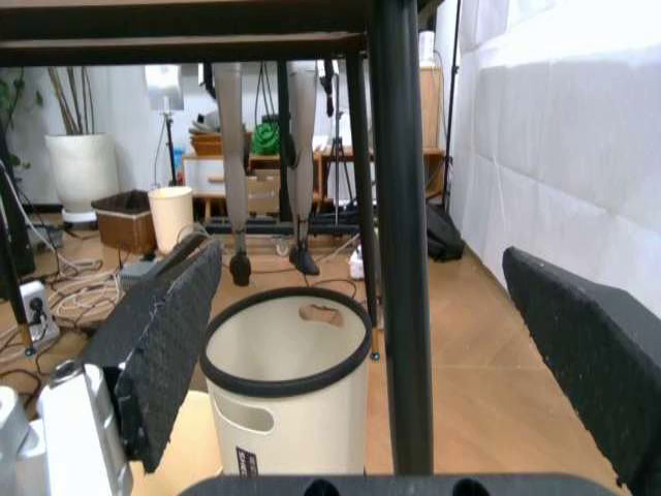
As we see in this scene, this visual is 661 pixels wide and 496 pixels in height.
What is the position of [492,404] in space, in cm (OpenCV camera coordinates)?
(47.6, 34.2, 95.7)

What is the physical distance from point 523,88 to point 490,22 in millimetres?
414

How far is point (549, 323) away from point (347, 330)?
1.332 ft

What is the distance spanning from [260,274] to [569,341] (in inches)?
66.52

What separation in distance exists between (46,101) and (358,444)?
10.618 feet

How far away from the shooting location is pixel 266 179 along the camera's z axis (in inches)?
82.77

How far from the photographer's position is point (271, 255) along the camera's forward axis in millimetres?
1944

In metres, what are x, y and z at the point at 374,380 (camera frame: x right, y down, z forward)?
(0.144, 0.310, 1.027)

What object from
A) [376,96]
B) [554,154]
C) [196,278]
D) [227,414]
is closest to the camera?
[196,278]

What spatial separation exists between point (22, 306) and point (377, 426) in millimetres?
1232

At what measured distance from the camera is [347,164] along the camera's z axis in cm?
221.6

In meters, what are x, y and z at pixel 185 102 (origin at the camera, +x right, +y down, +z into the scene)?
(-1.069, -0.809, 2.488)

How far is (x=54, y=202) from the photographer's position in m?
2.732

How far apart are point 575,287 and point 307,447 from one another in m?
0.333

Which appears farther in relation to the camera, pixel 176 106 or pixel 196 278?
pixel 176 106

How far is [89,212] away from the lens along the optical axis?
2340 millimetres

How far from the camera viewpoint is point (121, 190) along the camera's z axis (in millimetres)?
2704

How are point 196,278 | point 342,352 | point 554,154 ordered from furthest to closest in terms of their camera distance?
1. point 554,154
2. point 342,352
3. point 196,278

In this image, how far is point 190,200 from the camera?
1.989 metres

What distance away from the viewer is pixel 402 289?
0.328 metres

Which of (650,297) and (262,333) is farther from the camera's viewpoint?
(650,297)

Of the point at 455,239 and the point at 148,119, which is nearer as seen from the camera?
the point at 455,239

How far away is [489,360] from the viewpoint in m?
1.123
